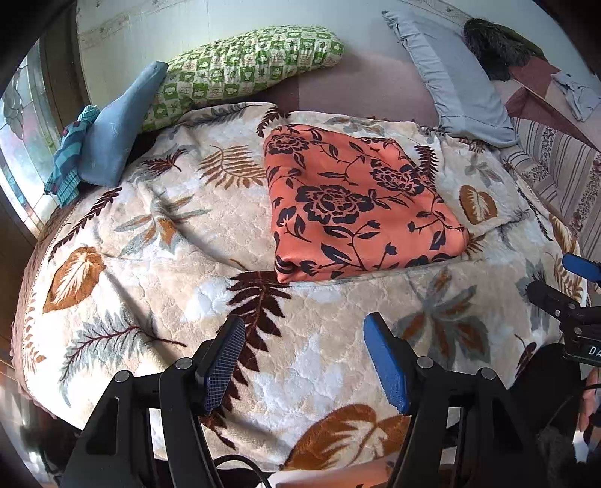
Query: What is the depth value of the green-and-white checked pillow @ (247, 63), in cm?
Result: 40.0 cm
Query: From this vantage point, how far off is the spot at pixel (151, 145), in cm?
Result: 41.4 cm
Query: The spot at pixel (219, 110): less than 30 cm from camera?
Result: no
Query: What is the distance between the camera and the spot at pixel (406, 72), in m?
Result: 0.466 m
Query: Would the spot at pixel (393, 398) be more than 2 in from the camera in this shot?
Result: yes
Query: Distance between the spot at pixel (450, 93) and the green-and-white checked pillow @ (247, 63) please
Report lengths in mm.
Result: 486 mm
